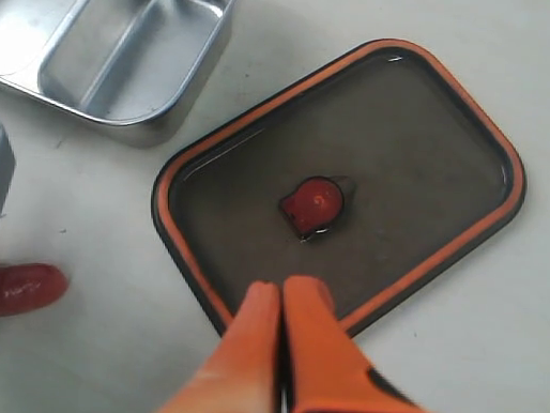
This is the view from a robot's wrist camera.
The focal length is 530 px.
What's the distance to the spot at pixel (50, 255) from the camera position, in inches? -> roughly 13.1 in
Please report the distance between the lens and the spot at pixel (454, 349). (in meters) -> roughly 0.326 m
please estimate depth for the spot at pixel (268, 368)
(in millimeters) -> roughly 83 mm
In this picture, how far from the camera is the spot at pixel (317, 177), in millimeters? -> roughly 343 mm
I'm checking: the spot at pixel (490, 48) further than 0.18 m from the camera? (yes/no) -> yes
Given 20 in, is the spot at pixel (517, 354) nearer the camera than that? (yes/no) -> yes
